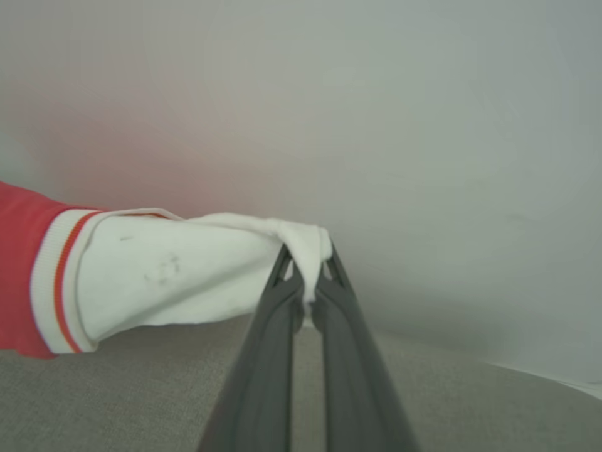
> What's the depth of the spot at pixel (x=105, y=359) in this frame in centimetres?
approx. 23.2 centimeters
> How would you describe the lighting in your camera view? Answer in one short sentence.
The lighting is soft and rather dim, with no harsh shadows.
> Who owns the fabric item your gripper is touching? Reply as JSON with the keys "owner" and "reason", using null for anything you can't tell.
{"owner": null, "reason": "The photo doesn't show who the fabric item belongs to."}
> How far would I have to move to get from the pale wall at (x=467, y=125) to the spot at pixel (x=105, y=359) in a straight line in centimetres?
approx. 33.5 centimeters
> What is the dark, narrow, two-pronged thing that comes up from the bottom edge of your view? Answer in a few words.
My gripper's fingers
